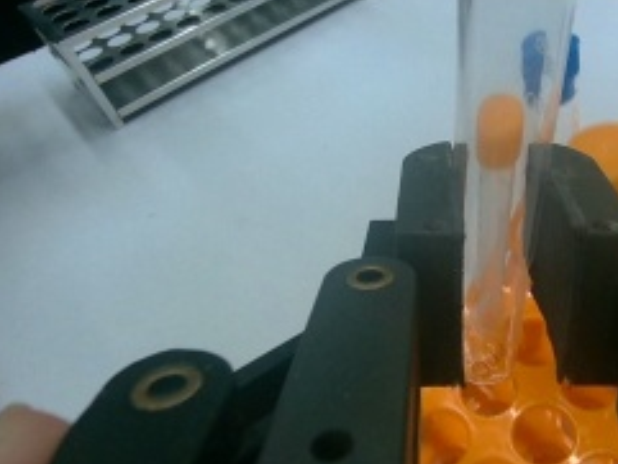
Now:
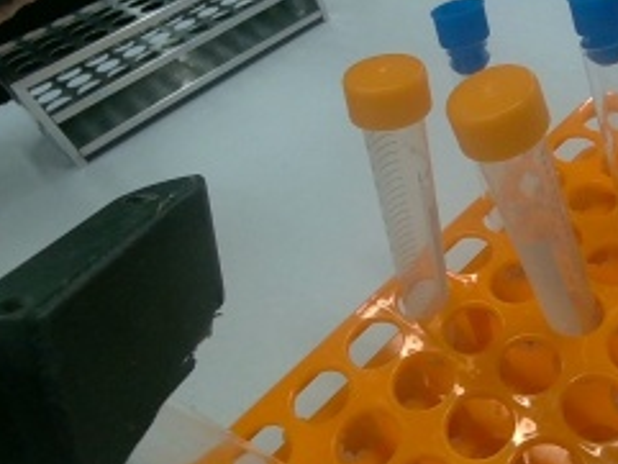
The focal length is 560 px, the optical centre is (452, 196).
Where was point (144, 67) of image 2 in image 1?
[186, 33]
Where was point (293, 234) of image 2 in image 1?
[337, 220]
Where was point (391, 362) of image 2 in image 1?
hidden
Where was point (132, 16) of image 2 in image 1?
out of view
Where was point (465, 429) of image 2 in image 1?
[526, 436]
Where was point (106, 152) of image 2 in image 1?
[143, 115]
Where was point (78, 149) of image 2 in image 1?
[116, 110]
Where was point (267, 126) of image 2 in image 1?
[307, 105]
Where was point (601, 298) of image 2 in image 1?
out of view
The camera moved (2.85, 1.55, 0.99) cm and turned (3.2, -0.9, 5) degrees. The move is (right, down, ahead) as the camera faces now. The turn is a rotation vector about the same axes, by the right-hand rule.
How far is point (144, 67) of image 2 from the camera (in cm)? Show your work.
Same point in image 1: (186, 33)
Lens distortion: small
Corrected for the turn = (186, 33) rotated by (-3.2, 0.9, -5) degrees = (189, 90)
Disparity in x = 189 - 144 = 45 px
Pixels from centre = 189 - 452 = -263 px
Depth = (focal length · move right - pixels from centre · move ahead) / disparity = (560 · 2.85 - (-263) · 0.99) / 45 = (1596 - (-260.37)) / 45 = 1856.37 / 45 = 41.3 cm
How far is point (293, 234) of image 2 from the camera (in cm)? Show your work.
Same point in image 1: (337, 220)
Lens distortion: small
Corrected for the turn = (337, 220) rotated by (-3.2, 0.9, -5) degrees = (350, 261)
Disparity in x = 350 - 293 = 57 px
Pixels from centre = 350 - 452 = -102 px
Depth = (focal length · move right - pixels from centre · move ahead) / disparity = (560 · 2.85 - (-102) · 0.99) / 57 = (1596 - (-100.98)) / 57 = 1696.98 / 57 = 29.8 cm
